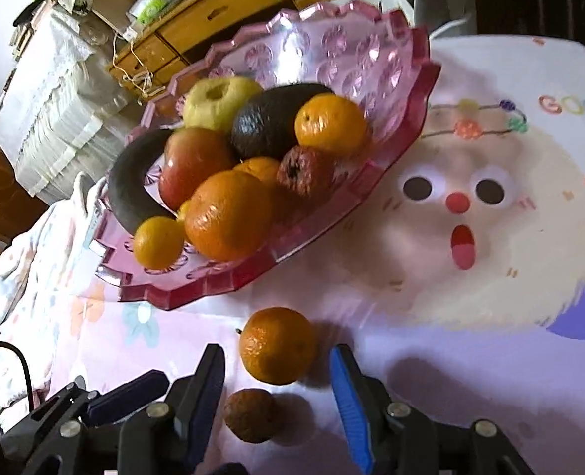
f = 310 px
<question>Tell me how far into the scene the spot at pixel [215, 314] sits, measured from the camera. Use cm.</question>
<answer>20.0 centimetres.</answer>
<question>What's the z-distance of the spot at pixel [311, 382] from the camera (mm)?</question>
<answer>149 millimetres.</answer>
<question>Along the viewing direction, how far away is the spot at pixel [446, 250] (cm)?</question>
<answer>14.7 centimetres.</answer>
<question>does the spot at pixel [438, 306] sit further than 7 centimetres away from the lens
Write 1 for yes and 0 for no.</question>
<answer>1</answer>
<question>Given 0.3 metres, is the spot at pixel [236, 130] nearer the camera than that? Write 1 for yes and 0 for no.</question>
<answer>1</answer>
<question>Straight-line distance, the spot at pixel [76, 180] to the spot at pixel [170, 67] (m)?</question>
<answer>0.590 metres.</answer>
